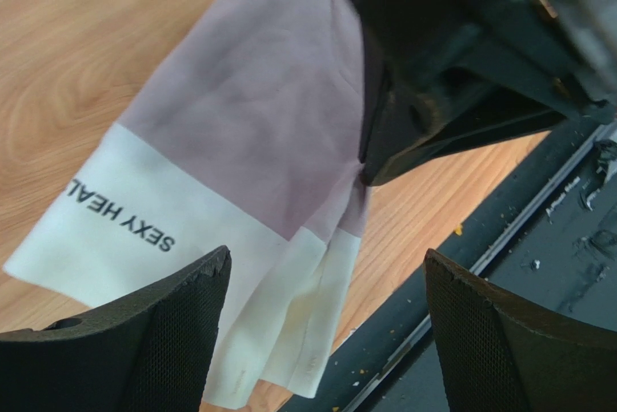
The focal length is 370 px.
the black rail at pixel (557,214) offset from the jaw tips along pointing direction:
0.079 m
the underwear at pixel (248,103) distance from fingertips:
0.094 m
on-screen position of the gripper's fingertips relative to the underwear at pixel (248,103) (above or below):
below
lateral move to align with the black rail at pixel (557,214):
right by 0.157 m
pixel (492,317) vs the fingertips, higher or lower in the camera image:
lower
